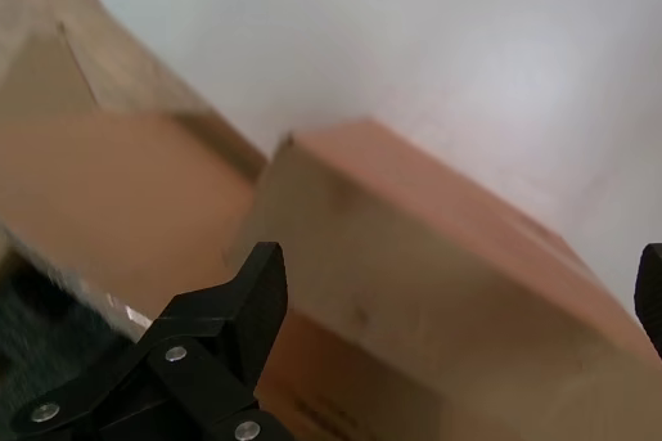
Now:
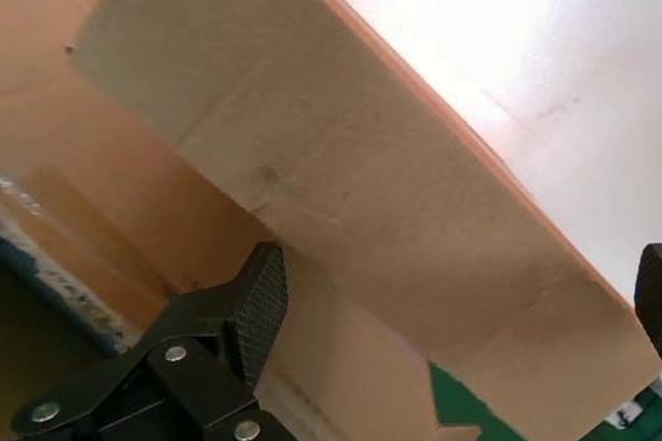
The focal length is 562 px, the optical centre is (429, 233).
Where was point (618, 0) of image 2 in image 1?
[631, 80]
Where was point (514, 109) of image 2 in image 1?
[560, 190]
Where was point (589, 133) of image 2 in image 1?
[633, 196]
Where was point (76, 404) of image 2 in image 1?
on the gripper
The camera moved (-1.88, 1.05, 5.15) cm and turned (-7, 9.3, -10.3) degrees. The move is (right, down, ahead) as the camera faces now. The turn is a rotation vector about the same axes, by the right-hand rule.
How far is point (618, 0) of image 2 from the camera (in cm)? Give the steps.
Same point in image 1: (631, 80)
Lens distortion: small
Without the rotation = (631, 80) rotated by (7, -9.3, 10.3) degrees = (568, 44)
Disparity in x = 568 - 618 = -50 px
Pixels from centre = 568 - 429 = 139 px
Depth = (focal length * move right - pixels from centre * move ahead) / disparity = (562 * (-1.88) - 139 * 5.15) / (-50) = (-1056.56 - 715.85) / (-50) = -1772.41 / (-50) = 35.4 cm
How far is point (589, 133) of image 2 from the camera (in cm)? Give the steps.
Same point in image 1: (633, 196)
Lens distortion: small
Without the rotation = (633, 196) rotated by (7, -9.3, 10.3) degrees = (546, 158)
Disparity in x = 546 - 589 = -43 px
Pixels from centre = 546 - 429 = 117 px
Depth = (focal length * move right - pixels from centre * move ahead) / disparity = (562 * (-1.88) - 117 * 5.15) / (-43) = (-1056.56 - 602.55) / (-43) = -1659.11 / (-43) = 38.6 cm
